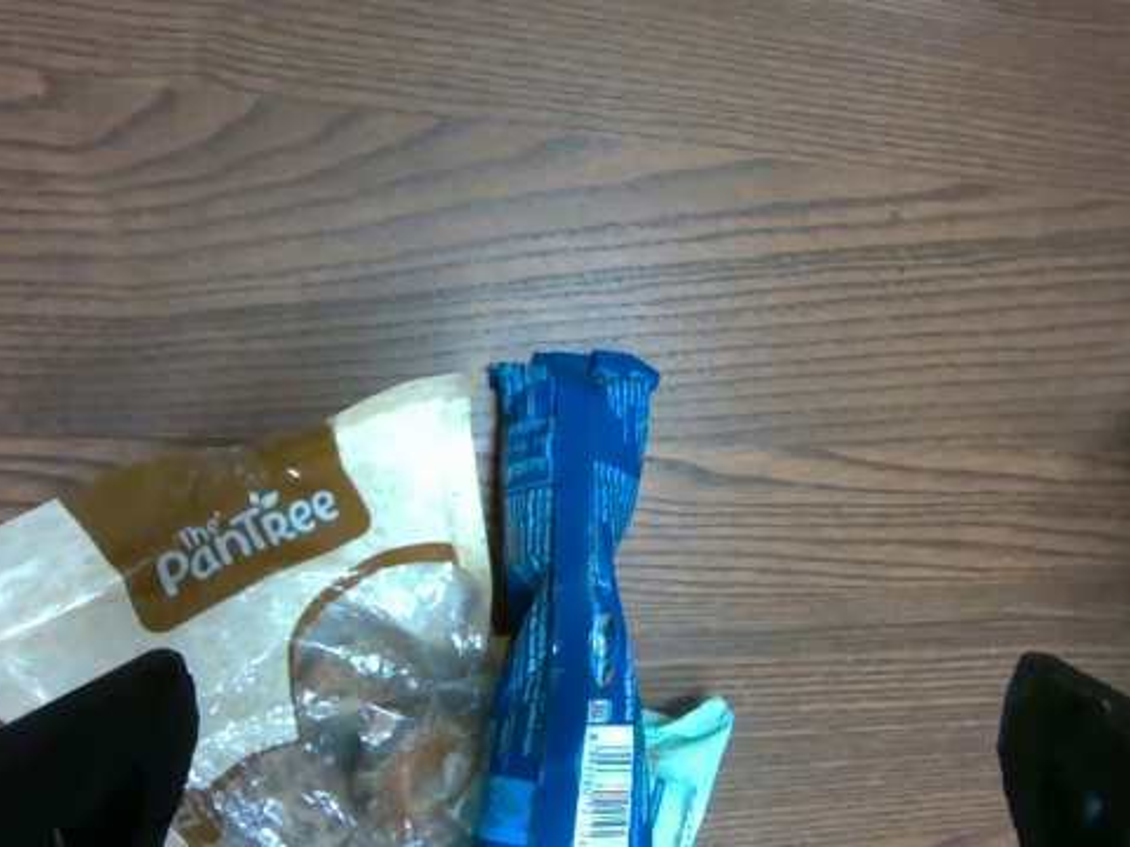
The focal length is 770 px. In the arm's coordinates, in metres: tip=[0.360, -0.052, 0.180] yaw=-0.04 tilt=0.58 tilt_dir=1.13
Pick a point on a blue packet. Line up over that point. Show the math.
Blue packet: at (566, 768)
Where the gripper would land: (462, 565)
Offset right in the image ≈ 0.026 m
Offset up in the image ≈ -0.052 m
Image right, in the arm's axes = (cos(yaw), sin(yaw)) = (cos(-0.04), sin(-0.04)) = (0.999, -0.040)
Image up, in the arm's axes = (-sin(yaw), cos(yaw)) = (0.040, 0.999)
Move = offset right × image right + offset up × image up = 0.026 × (0.999, -0.040) + (-0.052) × (0.040, 0.999) = (0.024, -0.053) m
Goal = tip + move = (0.360, -0.052) + (0.024, -0.053) = (0.384, -0.105) m
Distance to move = √(0.024² + (-0.053)²) = 0.058 m
Lined up already (within 0.02 m)? 0.058 ≥ 0.02, so no
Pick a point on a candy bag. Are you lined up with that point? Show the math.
Candy bag: at (283, 556)
Where the gripper would land: (462, 565)
Offset right in the image ≈ -0.053 m
Offset up in the image ≈ 0.005 m
Image right, in the arm's axes = (cos(yaw), sin(yaw)) = (cos(-0.04), sin(-0.04)) = (0.999, -0.040)
Image up, in the arm's axes = (-sin(yaw), cos(yaw)) = (0.040, 0.999)
Move = offset right × image right + offset up × image up = -0.053 × (0.999, -0.040) + 0.005 × (0.040, 0.999) = (-0.053, 0.007) m
Goal = tip + move = (0.360, -0.052) + (-0.053, 0.007) = (0.307, -0.045) m
Distance to move = √((-0.053)² + 0.007²) = 0.053 m
Lined up (within 0.02 m)? 0.053 ≥ 0.02, so no
